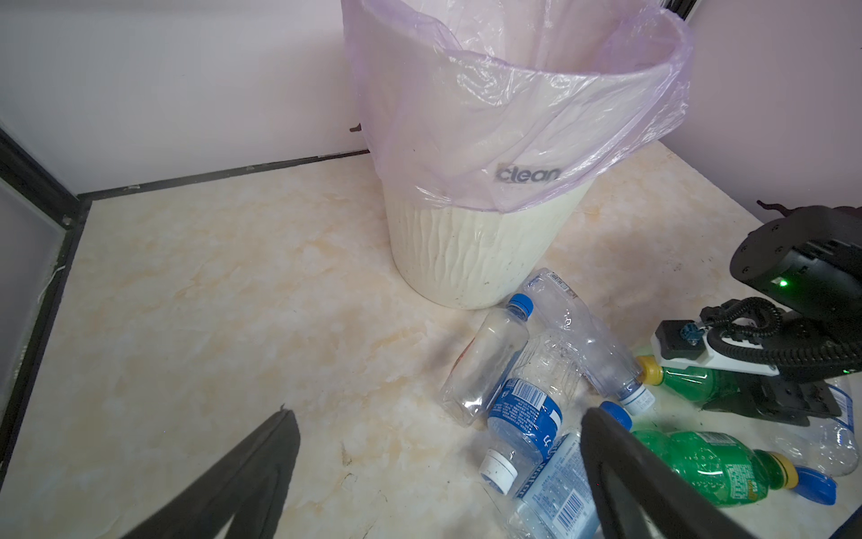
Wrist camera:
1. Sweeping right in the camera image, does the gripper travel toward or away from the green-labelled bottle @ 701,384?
toward
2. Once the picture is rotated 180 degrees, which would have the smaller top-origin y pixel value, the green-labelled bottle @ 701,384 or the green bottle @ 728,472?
the green bottle
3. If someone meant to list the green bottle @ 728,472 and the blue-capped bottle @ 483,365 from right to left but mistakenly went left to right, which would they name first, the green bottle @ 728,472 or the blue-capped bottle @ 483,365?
the blue-capped bottle
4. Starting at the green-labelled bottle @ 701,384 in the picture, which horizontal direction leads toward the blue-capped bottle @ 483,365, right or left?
left
